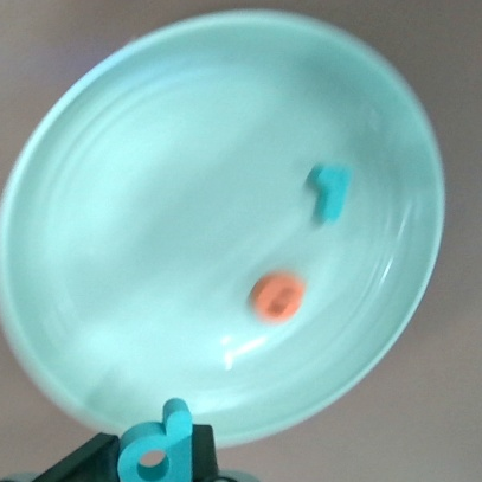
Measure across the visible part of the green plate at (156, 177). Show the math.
True size: about 18.6 cm
Edges: (2, 200), (437, 251)
Size in the image = sqrt((437 - 2)^2 + (251 - 200)^2) = 438 px
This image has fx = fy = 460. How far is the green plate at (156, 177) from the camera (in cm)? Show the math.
Depth = focal length * true size / size in the image = 460 * 18.6 / 438 = 19.5 cm
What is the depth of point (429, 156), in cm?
18.6
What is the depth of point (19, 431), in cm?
24.7
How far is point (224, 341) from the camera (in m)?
0.233
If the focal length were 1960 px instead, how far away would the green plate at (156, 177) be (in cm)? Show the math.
Depth = focal length * true size / size in the image = 1960 * 18.6 / 438 = 83.2 cm
